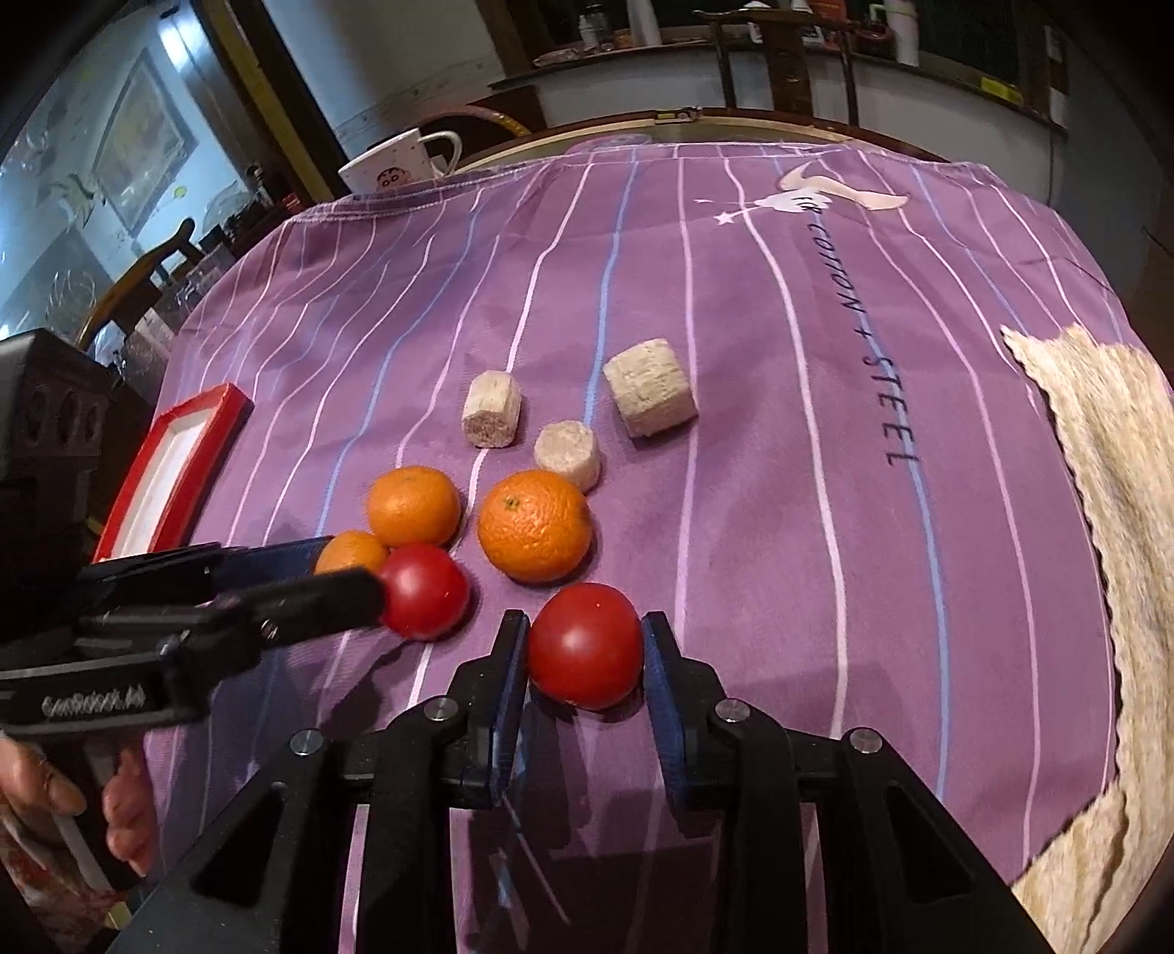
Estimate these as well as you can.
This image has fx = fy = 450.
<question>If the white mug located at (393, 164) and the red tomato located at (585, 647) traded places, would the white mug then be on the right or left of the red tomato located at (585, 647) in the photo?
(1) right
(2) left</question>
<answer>1</answer>
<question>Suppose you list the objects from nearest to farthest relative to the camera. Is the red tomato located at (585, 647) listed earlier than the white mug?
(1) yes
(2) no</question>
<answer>1</answer>
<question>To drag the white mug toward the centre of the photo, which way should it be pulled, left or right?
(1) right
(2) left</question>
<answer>1</answer>
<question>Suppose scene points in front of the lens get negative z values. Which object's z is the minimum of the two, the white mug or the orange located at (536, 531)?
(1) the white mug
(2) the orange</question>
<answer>1</answer>
